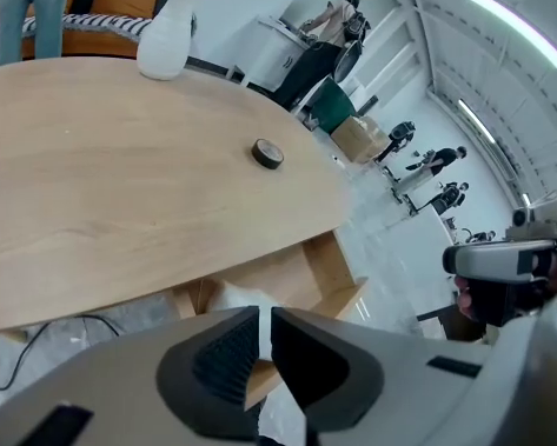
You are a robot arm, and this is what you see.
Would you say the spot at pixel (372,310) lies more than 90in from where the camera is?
No

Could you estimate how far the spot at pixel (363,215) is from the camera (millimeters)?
It's about 1707mm away.

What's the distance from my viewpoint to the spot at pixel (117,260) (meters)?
0.107m or so.

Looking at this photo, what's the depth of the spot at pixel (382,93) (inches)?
Roughly 130.8in from the viewpoint.

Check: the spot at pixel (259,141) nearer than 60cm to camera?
Yes

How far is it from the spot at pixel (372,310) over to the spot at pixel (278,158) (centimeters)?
Straight line: 120.6cm.

